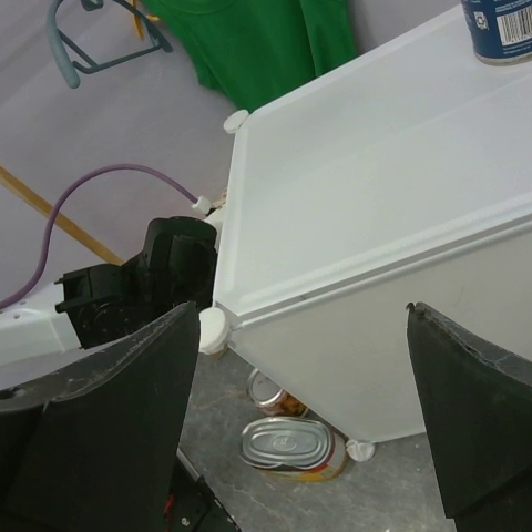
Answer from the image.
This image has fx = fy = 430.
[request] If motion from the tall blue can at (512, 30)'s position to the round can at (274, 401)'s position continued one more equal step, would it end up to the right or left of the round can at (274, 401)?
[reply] Left
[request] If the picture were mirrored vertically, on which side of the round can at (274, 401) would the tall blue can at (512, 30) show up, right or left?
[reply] Right
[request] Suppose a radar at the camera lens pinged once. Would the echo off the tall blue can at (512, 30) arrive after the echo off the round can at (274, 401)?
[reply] No
